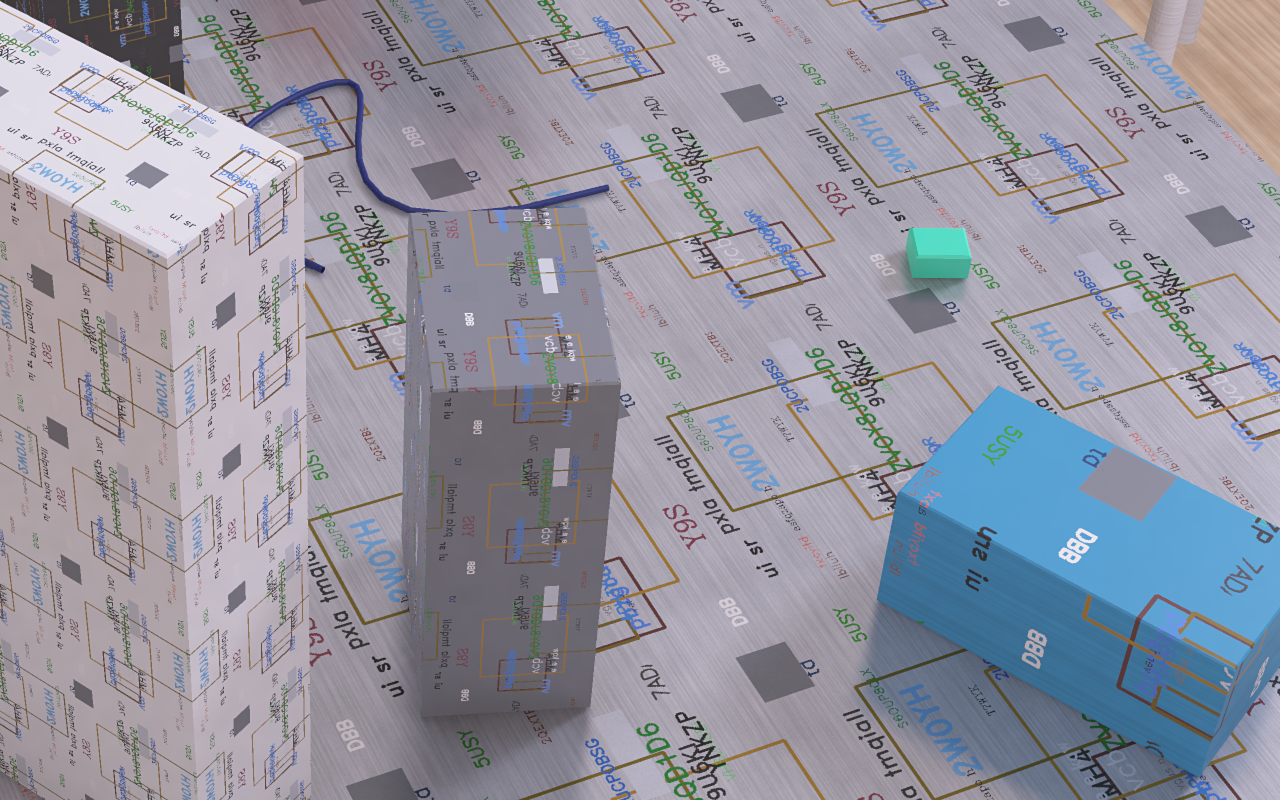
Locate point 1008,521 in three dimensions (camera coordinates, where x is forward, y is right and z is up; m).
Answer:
(1.001, 0.134, -0.044)

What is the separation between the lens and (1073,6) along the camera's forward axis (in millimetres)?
1348

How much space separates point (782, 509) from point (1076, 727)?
0.485ft

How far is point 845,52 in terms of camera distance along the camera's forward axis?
4.285 feet

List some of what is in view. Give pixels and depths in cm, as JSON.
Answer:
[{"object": "block", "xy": [938, 253], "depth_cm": 118.2}]

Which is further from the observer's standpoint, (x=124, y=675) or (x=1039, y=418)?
(x=1039, y=418)

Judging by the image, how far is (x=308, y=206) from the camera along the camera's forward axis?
1194 mm

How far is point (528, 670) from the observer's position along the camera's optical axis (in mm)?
980

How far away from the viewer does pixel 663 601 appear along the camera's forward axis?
1.040m

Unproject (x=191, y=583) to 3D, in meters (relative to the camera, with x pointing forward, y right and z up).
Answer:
(0.819, -0.134, -0.055)

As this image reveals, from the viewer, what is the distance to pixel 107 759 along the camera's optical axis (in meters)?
0.907

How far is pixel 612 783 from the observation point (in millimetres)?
975

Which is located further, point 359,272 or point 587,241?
point 359,272

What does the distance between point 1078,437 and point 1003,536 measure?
64 millimetres

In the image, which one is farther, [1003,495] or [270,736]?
[1003,495]

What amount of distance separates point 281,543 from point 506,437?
0.282 feet

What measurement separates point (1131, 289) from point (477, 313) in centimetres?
39.3

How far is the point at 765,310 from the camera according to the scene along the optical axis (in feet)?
3.827
